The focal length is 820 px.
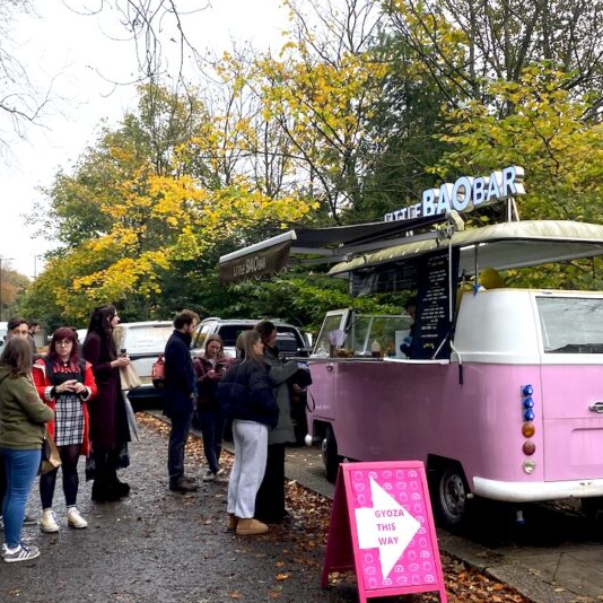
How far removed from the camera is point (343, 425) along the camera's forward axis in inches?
345

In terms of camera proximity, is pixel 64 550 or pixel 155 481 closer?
pixel 64 550

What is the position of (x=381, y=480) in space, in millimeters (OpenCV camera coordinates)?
(520, 1169, 5359)

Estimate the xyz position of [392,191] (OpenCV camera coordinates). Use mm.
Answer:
(1845, -2234, 16858)

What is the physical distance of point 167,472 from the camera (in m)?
10.2

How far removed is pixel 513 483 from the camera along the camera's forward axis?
599cm

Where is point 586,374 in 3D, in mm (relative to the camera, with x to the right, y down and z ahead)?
(2157, 552, 6261)

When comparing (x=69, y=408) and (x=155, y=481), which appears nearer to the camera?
(x=69, y=408)

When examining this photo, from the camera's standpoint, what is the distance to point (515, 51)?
52.8 feet

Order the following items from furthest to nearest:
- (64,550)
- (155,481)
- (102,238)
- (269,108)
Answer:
(102,238)
(269,108)
(155,481)
(64,550)

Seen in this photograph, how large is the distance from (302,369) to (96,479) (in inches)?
105

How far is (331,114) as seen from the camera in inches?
646

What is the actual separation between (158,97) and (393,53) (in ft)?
45.0

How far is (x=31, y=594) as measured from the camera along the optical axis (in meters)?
5.31

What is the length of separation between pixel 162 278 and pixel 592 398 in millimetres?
22491

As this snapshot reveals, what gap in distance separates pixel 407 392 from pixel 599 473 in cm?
179

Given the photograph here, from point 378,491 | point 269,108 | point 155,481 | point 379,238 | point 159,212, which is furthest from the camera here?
point 159,212

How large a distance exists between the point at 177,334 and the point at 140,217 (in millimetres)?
20147

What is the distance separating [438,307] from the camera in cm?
722

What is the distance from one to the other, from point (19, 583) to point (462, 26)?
14011mm

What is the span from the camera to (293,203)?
16.7 m

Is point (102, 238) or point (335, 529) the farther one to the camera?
point (102, 238)

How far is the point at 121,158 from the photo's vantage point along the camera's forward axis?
104 ft
